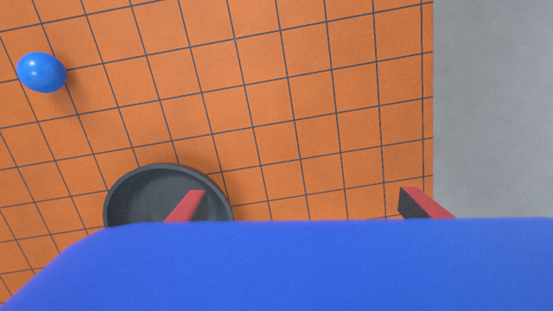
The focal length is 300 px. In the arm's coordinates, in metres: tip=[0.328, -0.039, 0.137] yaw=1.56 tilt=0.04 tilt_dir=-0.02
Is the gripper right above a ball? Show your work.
Ball: at (41, 72)
Where the gripper would land: (290, 128)
Gap right in the picture ≈ -0.158 m
Gap up in the picture ≈ 0.045 m
Picture right, in the arm's axes = (cos(yaw), sin(yaw)) = (cos(1.56), sin(1.56)) = (0.011, 1.000)
Picture up, in the arm's axes = (-sin(yaw), cos(yaw)) = (-1.000, 0.011)
Move = gap right * picture right + gap up * picture up = -0.158 * (0.011, 1.000) + 0.045 * (-1.000, 0.011) = (-0.047, -0.158) m
Goal = tip + move = (0.328, -0.039) + (-0.047, -0.158) = (0.281, -0.197) m
Distance to move = sqrt((-0.047)^2 + (-0.158)^2) = 0.165 m
Lined up (within 0.02 m)? 0.165 >= 0.02, so no
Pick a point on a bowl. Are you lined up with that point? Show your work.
Bowl: at (160, 194)
Where the gripper would land: (290, 128)
Gap right in the picture ≈ -0.104 m
Gap up in the picture ≈ -0.052 m
Picture right, in the arm's axes = (cos(yaw), sin(yaw)) = (cos(1.56), sin(1.56)) = (0.011, 1.000)
Picture up, in the arm's axes = (-sin(yaw), cos(yaw)) = (-1.000, 0.011)
Move = gap right * picture right + gap up * picture up = -0.104 * (0.011, 1.000) + (-0.052) * (-1.000, 0.011) = (0.051, -0.105) m
Goal = tip + move = (0.328, -0.039) + (0.051, -0.105) = (0.379, -0.144) m
Distance to move = sqrt(0.051^2 + (-0.105)^2) = 0.117 m
Lined up (within 0.02 m)? 0.117 >= 0.02, so no
